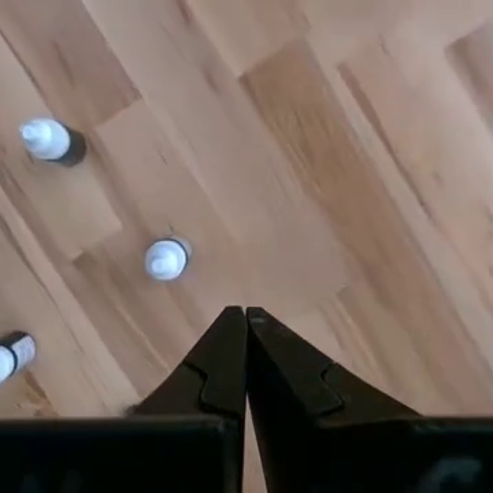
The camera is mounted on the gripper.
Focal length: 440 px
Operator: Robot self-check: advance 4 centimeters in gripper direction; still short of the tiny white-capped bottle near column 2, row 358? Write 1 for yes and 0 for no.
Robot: 1
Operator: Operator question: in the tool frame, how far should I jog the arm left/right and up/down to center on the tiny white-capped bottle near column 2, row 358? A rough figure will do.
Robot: 11 centimeters left, then 7 centimeters down.
